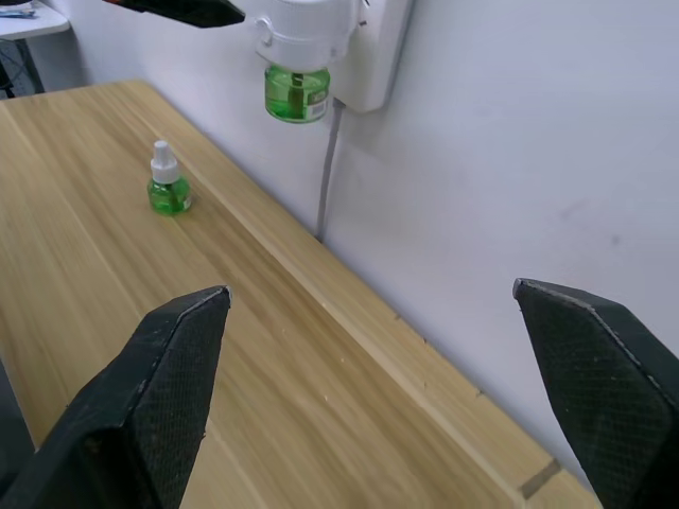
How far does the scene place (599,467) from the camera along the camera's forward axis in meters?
0.071

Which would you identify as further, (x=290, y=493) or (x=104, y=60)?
(x=104, y=60)

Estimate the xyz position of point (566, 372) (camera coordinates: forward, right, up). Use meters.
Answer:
(0.082, 0.045, -0.024)

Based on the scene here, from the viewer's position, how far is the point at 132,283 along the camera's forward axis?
1.284 ft

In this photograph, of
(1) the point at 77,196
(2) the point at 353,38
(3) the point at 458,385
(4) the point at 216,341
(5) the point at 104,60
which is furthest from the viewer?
(5) the point at 104,60

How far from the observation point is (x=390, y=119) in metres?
0.320

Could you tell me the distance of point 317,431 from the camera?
32.2cm

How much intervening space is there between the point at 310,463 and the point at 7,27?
1024 millimetres

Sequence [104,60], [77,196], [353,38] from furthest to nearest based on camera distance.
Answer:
[104,60] > [77,196] > [353,38]

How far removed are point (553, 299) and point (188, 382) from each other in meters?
0.075

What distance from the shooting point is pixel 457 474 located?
316mm

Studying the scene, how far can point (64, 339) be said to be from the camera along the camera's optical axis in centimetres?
34.9

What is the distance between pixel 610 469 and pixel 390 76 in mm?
266

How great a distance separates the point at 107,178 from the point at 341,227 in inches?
11.32

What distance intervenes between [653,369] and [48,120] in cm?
69.8

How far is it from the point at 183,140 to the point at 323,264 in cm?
28.4

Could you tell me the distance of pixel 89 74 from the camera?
2.937 ft

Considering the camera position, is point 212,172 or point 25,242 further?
point 212,172

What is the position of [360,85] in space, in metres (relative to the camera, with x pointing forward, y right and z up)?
(0.287, 0.014, 0.116)

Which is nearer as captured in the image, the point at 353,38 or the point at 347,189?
the point at 353,38

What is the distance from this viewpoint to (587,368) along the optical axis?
7.4cm

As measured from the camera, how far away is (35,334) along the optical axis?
0.351 metres

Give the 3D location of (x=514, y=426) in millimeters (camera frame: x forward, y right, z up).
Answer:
(351, 149, -150)
